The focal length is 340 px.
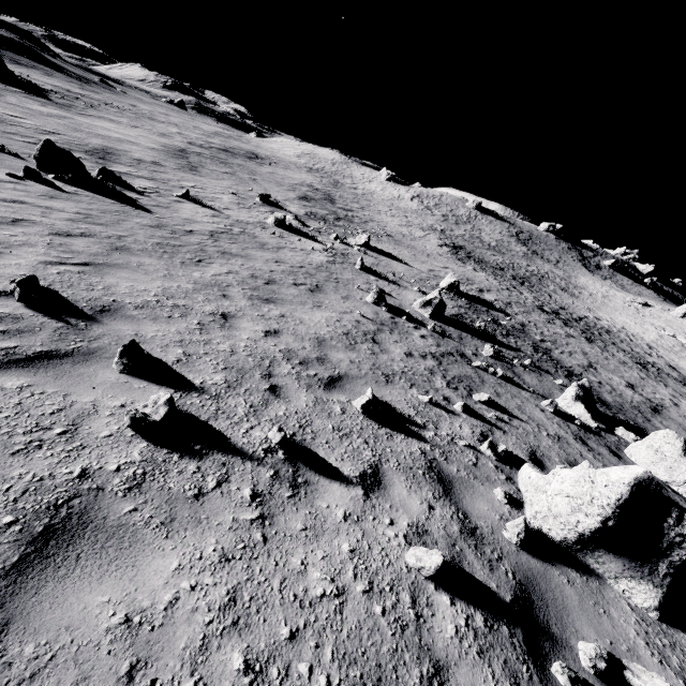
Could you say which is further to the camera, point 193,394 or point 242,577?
point 193,394

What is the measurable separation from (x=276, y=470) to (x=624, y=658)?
148 inches

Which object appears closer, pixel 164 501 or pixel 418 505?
pixel 164 501

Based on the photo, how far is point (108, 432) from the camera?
337 cm

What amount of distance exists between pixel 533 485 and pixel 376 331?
6.28 metres

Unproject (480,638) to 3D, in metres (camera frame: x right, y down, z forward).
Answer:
(1.13, 2.42, 2.82)

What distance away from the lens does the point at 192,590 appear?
2.38 meters

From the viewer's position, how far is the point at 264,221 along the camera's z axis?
2141 centimetres

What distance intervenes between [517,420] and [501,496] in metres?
3.96

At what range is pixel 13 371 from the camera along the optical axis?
368cm

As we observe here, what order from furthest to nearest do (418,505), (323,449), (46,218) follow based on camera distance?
(46,218) > (323,449) > (418,505)

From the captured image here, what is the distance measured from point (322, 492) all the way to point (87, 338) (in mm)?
3869

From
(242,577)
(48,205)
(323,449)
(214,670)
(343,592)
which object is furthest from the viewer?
(48,205)

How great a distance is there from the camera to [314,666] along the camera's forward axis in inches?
87.9

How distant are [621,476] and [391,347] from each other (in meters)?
6.13

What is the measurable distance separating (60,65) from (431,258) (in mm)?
95729

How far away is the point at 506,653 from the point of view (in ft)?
9.12

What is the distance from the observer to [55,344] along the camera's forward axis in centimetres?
436

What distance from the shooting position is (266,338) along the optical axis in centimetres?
701

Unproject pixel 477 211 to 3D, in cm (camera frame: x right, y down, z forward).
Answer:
(2976, -2905, 7588)

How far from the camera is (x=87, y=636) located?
77.5 inches

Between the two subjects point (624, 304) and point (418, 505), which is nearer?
point (418, 505)

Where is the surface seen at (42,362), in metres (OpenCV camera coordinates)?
(-3.47, 0.23, 3.96)
